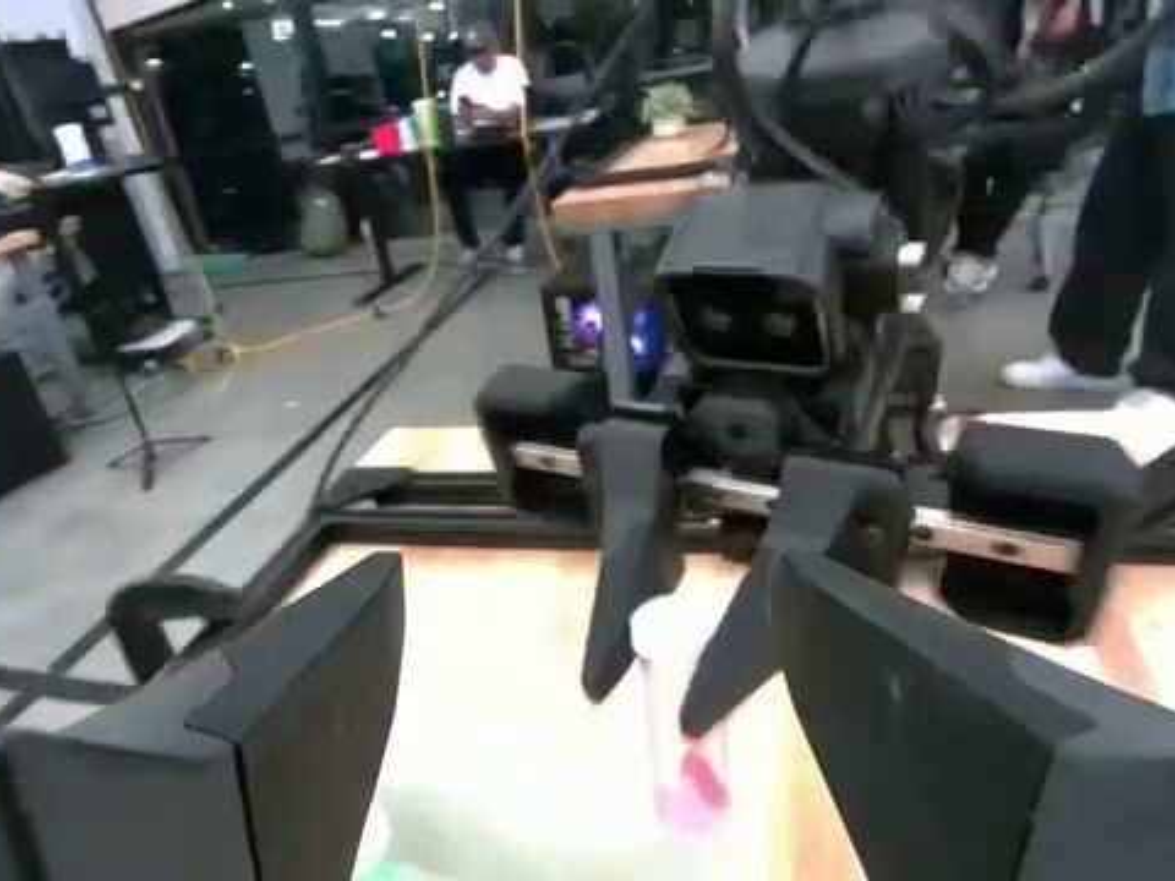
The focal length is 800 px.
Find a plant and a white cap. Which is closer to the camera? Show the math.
Plant: at (667, 99), depth ≈ 219.6 cm
White cap: at (676, 620), depth ≈ 19.4 cm
Comparison: 19.4 < 219.6
Answer: white cap
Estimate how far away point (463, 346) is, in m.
3.317
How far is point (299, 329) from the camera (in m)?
3.937
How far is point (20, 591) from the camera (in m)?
2.260
